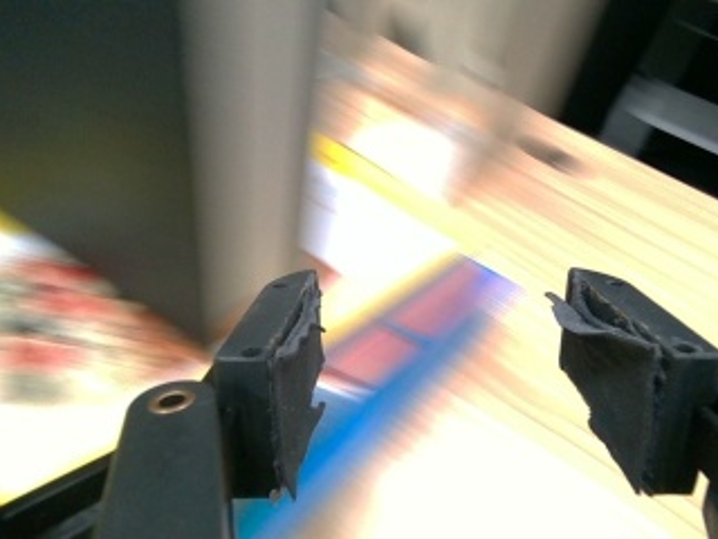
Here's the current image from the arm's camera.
Estimate the distance from the camera to the spot at x=564, y=129. approx. 50.4 centimetres
Next: the spot at x=490, y=185 or the spot at x=115, y=30, which is closer to the camera? the spot at x=115, y=30
What's the camera depth reading for the spot at x=627, y=207? approx. 39.7 centimetres
Find the real distance, not the image one, between the spot at x=490, y=185 and the spot at x=564, y=129. approx. 18.3 centimetres
Estimate depth: the spot at x=532, y=459. approx. 21.1 centimetres
The spot at x=115, y=30 is how far from the spot at x=613, y=79? approx. 214.1 centimetres
What's the depth of the spot at x=196, y=25 in this frame? approx. 13.4 centimetres
what's the real distance the spot at x=627, y=207 to the spot at x=532, y=459 approx. 27.6 centimetres
